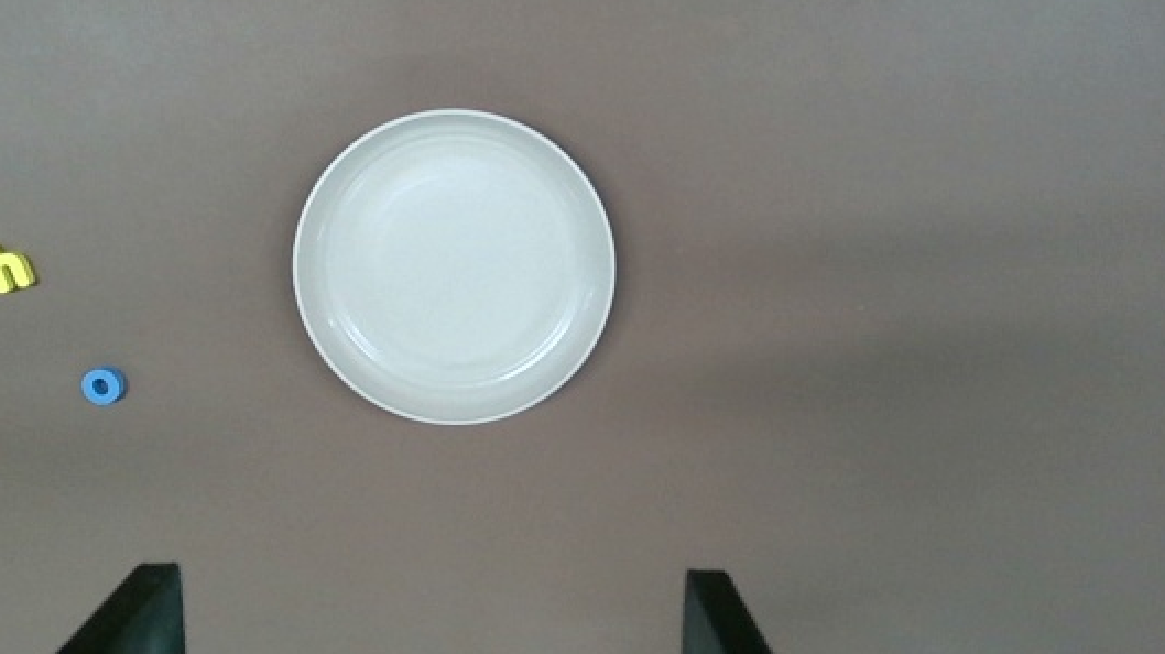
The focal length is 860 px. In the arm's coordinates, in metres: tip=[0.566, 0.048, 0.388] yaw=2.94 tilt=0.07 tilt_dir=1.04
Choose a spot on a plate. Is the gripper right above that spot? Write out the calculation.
Plate: at (454, 241)
Going straight down, the gripper lands at: (487, 261)
Offset right in the picture ≈ -0.020 m
Offset up in the picture ≈ 0.014 m
Picture right, in the arm's axes = (cos(yaw), sin(yaw)) = (cos(2.94), sin(2.94)) = (-0.980, 0.200)
Picture up, in the arm's axes = (-sin(yaw), cos(yaw)) = (-0.200, -0.980)
Move = offset right × picture right + offset up × picture up = -0.020 × (-0.980, 0.200) + 0.014 × (-0.200, -0.980) = (0.017, -0.018) m
New position = tip + move = (0.566, 0.048) + (0.017, -0.018) = (0.583, 0.030) m
Length of the move = √(0.017² + (-0.018)²) = 0.025 m
Lined up (within 0.02 m)? 0.025 ≥ 0.02, so no
